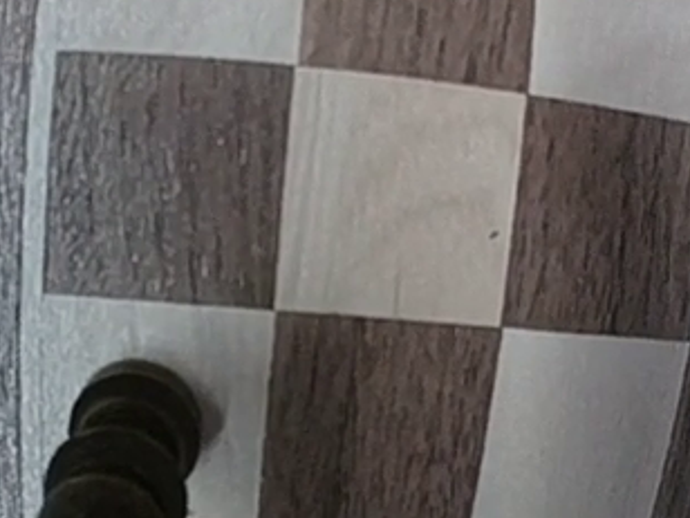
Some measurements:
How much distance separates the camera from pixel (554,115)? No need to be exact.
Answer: around 96 millimeters
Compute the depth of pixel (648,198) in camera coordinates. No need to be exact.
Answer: around 99 millimeters
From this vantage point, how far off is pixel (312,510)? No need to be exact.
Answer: around 100 millimeters
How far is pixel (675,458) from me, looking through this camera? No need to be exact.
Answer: around 106 millimeters
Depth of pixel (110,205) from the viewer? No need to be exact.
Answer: around 91 millimeters
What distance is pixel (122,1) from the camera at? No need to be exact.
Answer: around 88 millimeters
